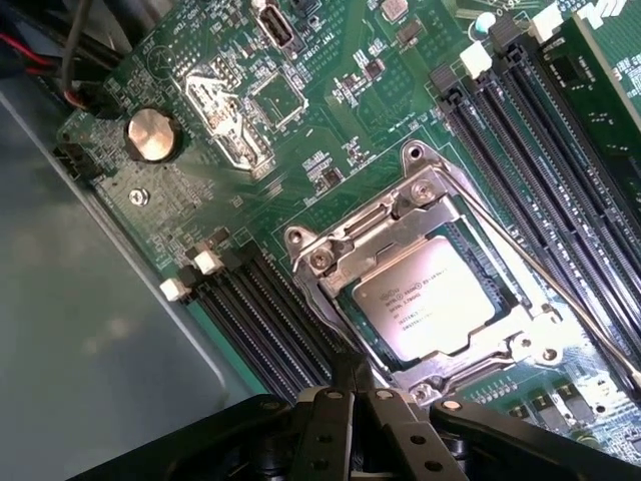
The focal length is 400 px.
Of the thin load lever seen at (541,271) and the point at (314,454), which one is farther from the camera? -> the thin load lever seen at (541,271)
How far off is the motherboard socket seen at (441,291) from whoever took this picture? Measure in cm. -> 14.7cm
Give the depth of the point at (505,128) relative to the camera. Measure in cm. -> 13.3cm
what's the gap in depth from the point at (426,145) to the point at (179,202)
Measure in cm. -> 2.5cm
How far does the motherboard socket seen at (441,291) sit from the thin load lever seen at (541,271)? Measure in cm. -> 3.7cm
